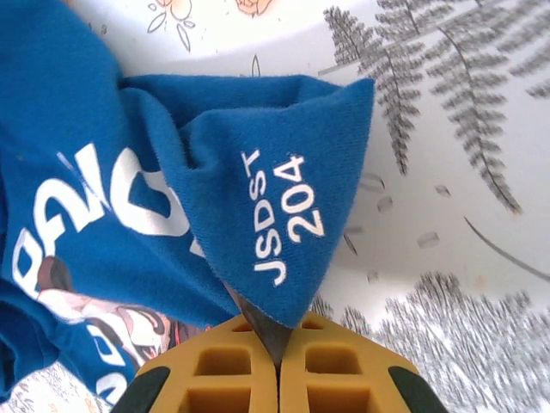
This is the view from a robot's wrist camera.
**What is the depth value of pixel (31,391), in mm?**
327 mm

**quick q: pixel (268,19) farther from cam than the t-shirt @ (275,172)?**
yes

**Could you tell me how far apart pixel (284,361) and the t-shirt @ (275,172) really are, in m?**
0.039 m

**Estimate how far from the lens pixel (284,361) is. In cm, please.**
6.7 cm

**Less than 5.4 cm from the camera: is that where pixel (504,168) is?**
no

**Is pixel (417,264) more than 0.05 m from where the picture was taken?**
yes

